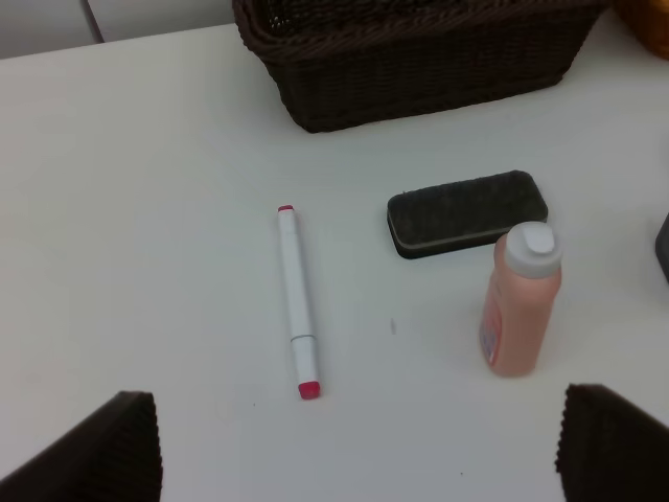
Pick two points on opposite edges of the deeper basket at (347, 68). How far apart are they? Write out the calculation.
Physical size ≈ 25.2 cm
Edge pixels: (266, 66), (569, 66)
Size in pixels = 569 − 266 = 303 px
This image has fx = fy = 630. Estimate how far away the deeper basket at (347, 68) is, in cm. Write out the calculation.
Distance from the camera = focal length × physical size ÷ size in pixels = 630 × 25.2 ÷ 303 = 52.4 cm
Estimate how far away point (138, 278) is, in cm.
45.6
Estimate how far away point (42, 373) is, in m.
0.414
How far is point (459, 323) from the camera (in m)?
0.417
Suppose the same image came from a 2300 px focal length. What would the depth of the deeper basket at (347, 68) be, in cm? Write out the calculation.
Distance from the camera = focal length × physical size ÷ size in pixels = 2300 × 25.2 ÷ 303 = 191.3 cm
